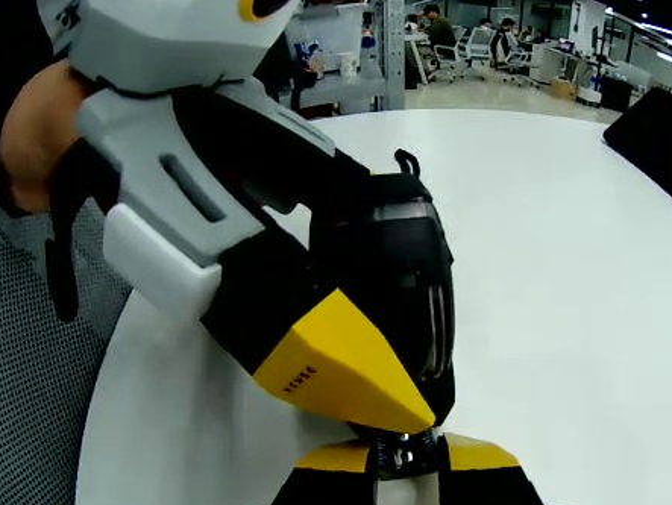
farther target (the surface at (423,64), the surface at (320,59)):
The surface at (423,64).
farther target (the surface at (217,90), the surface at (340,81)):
The surface at (340,81).
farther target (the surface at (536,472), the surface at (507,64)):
The surface at (507,64).
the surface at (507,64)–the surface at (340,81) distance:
465 centimeters.
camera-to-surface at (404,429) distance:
8 centimeters.
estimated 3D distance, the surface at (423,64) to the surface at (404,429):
468 centimeters.
